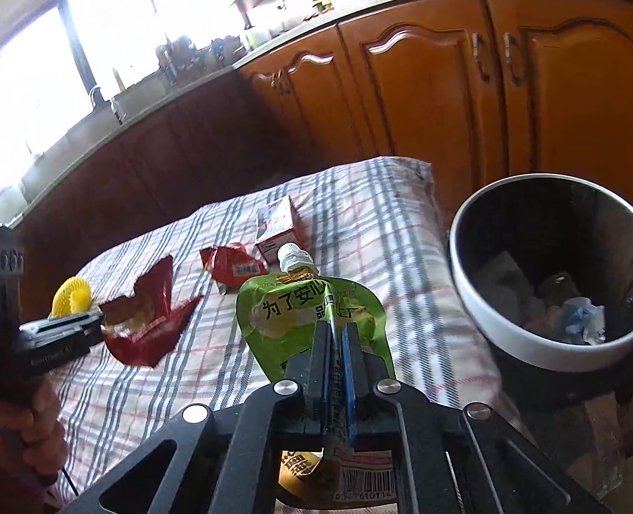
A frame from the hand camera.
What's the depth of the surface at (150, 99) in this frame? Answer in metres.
1.480
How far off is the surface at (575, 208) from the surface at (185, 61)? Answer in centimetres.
202.6
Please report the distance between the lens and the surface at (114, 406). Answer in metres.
0.234
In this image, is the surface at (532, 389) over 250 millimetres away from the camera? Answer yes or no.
No.
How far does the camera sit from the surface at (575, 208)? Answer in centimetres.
21.6
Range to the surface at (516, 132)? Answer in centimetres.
48.4
